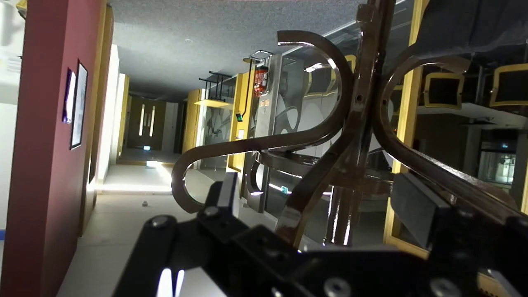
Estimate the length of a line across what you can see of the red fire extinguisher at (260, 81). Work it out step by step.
Actual size ≈ 58.1 cm
Edges: (259, 96), (262, 66)
Size in pixels = sqrt((262 - 259)^2 + (96 - 66)^2) = 30 px
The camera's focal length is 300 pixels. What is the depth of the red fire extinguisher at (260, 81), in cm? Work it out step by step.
Distance = focal length * actual size / size in pixels = 300 * 58.1 / 30 = 581.0 cm
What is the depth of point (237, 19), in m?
3.966
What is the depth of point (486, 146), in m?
4.835
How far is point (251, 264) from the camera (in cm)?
8.7
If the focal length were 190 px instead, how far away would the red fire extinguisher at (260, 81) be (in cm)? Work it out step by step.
Distance = focal length * actual size / size in pixels = 190 * 58.1 / 30 = 368.0 cm
